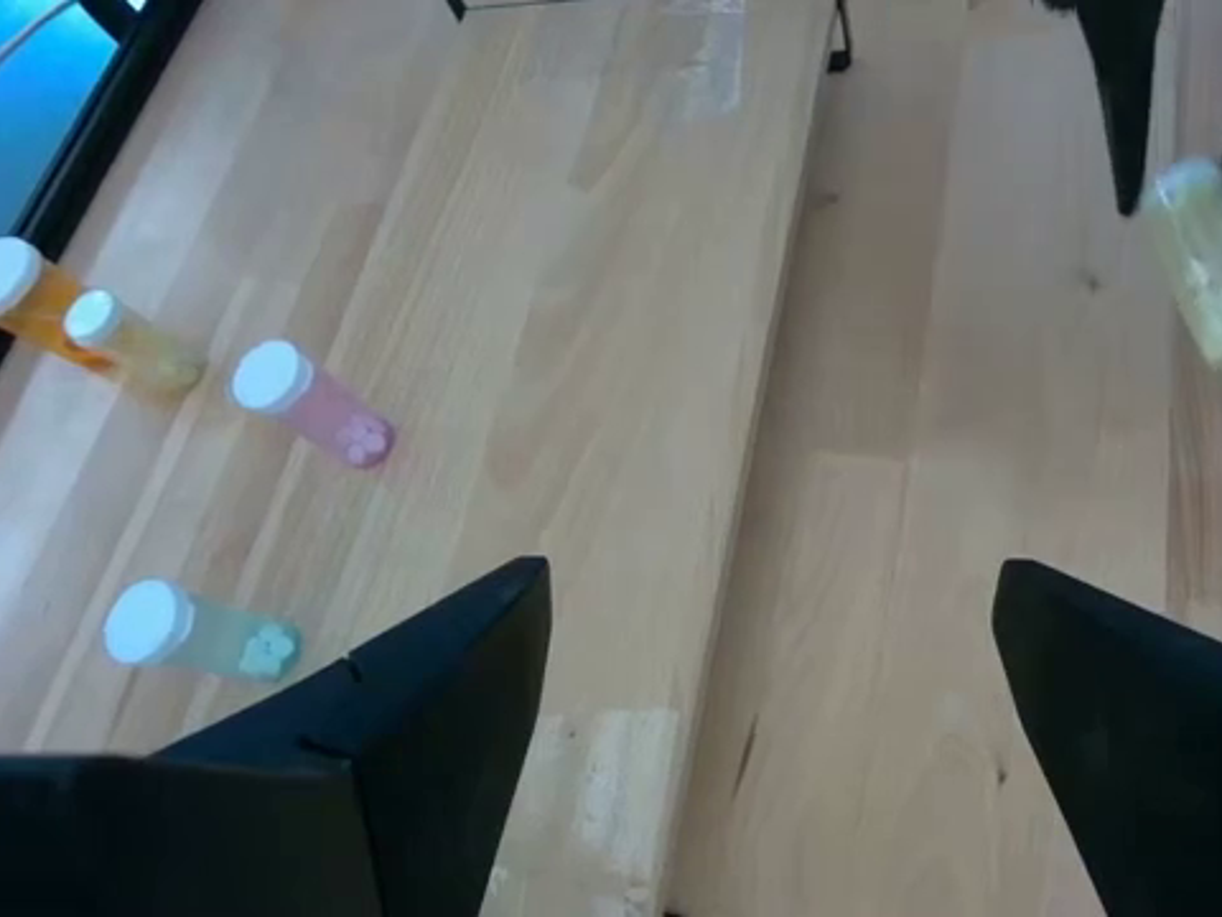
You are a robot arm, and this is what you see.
**To push the pink bottle at pixel (283, 385) aside, should the gripper travel along the right or left part of the frame?**
left

**If the image is covered over from the bottom upward, is the small white-capped bottle at pixel (169, 627) hidden before the pink bottle at pixel (283, 385)?**
yes

**If the image were mistakenly rotated 180 degrees, which side of centre would the small white-capped bottle at pixel (169, 627) land on, right or left?**
right

